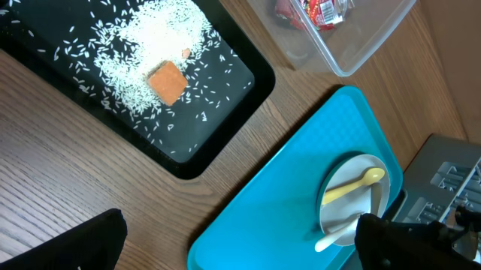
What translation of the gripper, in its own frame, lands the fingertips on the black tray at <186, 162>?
It's 76 mm left, 108 mm down and 214 mm forward in the gripper's frame.
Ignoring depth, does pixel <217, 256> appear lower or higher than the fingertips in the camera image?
In the camera image, pixel <217, 256> appears lower than the fingertips.
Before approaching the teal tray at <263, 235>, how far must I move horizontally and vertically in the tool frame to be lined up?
To line the gripper up with the teal tray at <263, 235> in its own frame, it should move 38 mm right and 262 mm down.
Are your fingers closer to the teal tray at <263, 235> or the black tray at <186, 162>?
The black tray is closer.
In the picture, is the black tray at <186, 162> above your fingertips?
Yes.
